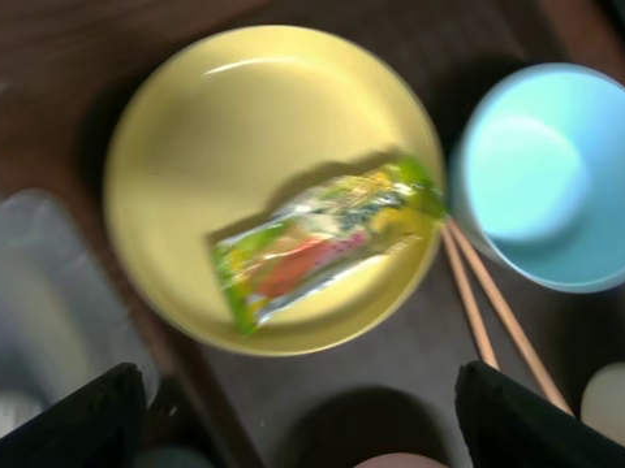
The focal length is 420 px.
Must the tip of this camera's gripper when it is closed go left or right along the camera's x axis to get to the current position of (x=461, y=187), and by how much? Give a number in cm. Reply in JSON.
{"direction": "right", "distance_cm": 8.4}

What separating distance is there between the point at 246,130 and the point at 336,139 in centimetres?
5.4

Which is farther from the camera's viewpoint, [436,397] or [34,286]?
[436,397]

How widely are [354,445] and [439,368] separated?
6.8 cm

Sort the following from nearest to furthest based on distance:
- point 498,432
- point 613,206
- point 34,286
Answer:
point 498,432 → point 34,286 → point 613,206

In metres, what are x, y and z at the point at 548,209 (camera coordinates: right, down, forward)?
(0.150, -0.015, 0.273)

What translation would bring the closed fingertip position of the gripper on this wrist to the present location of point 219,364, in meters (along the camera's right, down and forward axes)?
(-0.050, 0.042, 0.147)

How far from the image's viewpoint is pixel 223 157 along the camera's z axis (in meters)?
0.25

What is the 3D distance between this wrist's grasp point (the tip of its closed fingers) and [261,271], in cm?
14.7

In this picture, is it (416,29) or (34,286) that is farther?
(416,29)

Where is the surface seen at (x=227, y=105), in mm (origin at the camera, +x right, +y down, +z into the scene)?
(-51, -76, 251)

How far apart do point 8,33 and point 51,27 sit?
0.081 ft

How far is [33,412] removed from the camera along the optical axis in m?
0.22

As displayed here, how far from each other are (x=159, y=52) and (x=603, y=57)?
293mm

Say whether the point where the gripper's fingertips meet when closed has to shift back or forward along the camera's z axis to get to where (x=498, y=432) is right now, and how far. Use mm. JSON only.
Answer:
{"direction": "back", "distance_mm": 21}

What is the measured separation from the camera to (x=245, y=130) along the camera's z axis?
251 mm

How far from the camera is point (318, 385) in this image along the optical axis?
0.25 meters

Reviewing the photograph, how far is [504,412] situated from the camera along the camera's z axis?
0.236ft

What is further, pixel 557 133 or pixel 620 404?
pixel 557 133

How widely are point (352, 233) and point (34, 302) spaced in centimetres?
18.4

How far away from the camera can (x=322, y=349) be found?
9.19 inches

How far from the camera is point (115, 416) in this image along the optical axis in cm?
8.3

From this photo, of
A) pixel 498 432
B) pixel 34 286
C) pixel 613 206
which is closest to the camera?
pixel 498 432

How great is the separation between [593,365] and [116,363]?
291 mm

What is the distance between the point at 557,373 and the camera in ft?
0.88

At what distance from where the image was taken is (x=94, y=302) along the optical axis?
23.3 cm

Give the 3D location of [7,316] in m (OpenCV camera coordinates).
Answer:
(-0.170, 0.046, 0.227)
